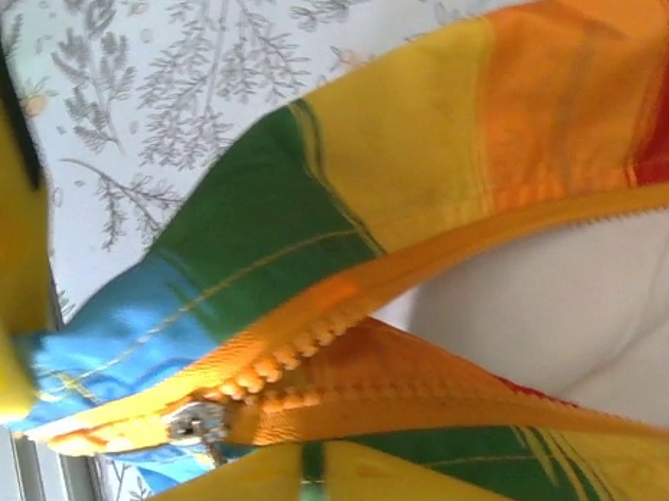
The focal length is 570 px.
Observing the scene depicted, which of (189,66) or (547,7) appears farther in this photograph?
(189,66)

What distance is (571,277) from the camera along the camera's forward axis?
0.187m

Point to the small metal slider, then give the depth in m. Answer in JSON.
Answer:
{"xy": [189, 423], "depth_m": 0.089}

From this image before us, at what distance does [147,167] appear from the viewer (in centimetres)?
23.4

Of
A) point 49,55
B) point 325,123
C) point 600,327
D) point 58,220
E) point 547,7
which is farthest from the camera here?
point 49,55

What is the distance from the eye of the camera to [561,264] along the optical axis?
0.614 feet

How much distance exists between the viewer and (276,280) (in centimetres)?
9.2

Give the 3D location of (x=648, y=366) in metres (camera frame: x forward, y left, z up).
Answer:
(0.183, -0.100, -0.037)

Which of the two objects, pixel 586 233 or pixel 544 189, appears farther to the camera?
pixel 586 233

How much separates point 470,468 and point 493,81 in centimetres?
10.1

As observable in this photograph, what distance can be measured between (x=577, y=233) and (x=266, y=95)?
13.3cm

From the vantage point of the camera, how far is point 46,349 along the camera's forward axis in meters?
0.085

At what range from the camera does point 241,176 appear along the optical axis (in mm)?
110

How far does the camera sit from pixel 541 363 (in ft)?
0.601

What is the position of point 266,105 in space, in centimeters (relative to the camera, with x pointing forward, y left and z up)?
(23.5, 2.9, 6.0)

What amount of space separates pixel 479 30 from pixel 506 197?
4.6cm

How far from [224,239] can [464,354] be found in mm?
113

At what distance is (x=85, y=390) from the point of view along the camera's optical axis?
8.8 centimetres

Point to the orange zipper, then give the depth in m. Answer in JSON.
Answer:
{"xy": [317, 344], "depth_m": 0.092}
